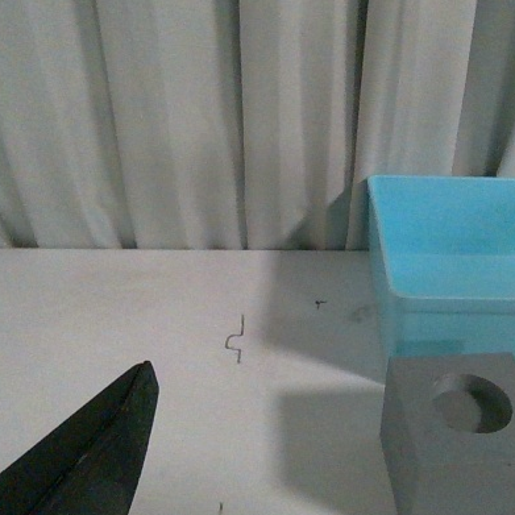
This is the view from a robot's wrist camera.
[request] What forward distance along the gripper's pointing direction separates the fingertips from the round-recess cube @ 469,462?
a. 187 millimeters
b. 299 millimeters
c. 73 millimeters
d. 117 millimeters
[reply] d. 117 millimeters
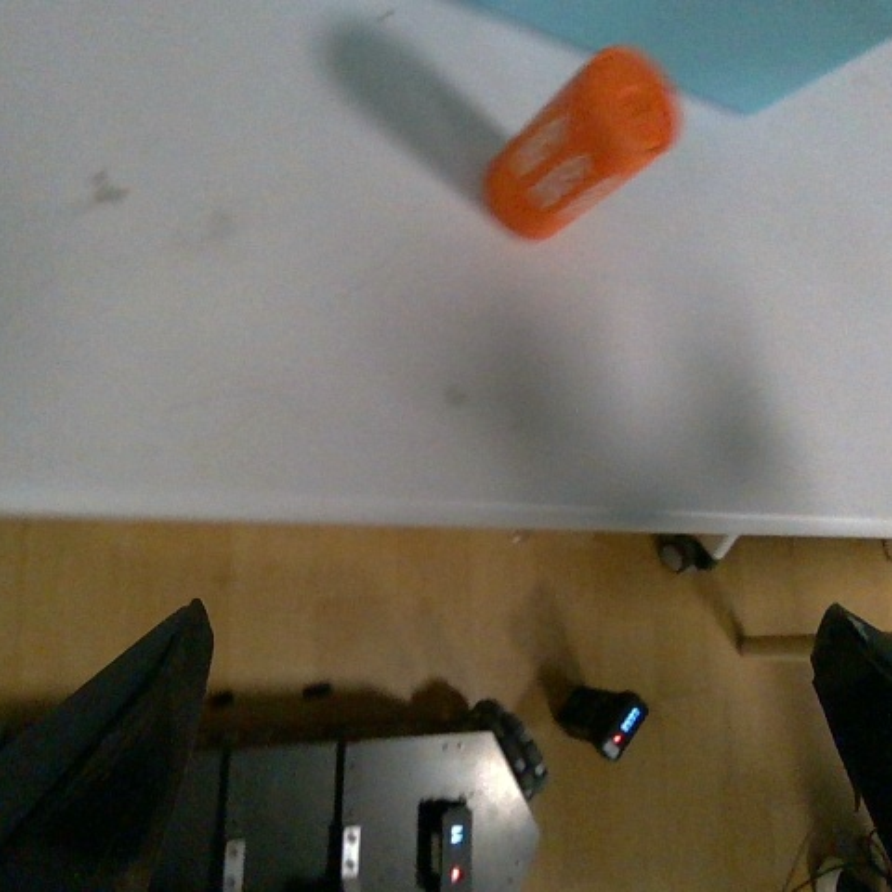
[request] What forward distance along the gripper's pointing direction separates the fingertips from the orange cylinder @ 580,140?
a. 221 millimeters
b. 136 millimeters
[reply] a. 221 millimeters
